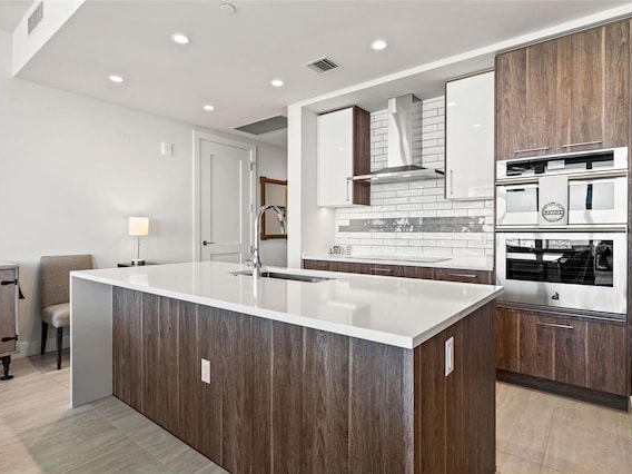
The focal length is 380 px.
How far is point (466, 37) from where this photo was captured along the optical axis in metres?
2.77

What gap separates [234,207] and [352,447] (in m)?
4.60

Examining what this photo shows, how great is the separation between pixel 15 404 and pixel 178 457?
4.79 feet

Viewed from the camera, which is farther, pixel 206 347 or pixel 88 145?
pixel 88 145

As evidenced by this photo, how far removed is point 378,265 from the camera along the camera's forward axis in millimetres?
3576

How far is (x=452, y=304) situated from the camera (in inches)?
55.6

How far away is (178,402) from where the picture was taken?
81.1 inches

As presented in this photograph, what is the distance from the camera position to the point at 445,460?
1.30m

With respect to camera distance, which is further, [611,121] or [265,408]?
[611,121]

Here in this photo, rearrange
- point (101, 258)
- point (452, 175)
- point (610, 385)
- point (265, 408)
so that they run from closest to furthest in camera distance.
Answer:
point (265, 408) < point (610, 385) < point (452, 175) < point (101, 258)

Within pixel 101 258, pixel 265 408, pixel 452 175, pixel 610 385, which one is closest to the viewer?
pixel 265 408

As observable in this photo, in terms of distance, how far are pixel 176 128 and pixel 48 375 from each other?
3.11m

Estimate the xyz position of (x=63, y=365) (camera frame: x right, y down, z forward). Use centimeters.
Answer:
(-221, 113, 326)

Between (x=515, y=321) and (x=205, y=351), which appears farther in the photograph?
(x=515, y=321)

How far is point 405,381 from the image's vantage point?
116 cm

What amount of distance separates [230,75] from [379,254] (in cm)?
237

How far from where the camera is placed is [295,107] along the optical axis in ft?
13.8

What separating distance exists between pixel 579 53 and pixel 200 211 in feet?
14.1

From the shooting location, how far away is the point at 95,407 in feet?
7.99

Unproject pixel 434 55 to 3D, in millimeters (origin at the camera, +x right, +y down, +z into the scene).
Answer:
(947, -1455, 3048)

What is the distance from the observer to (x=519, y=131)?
9.30ft

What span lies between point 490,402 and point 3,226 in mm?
4028

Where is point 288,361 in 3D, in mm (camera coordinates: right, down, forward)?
(-109, 493, 1501)
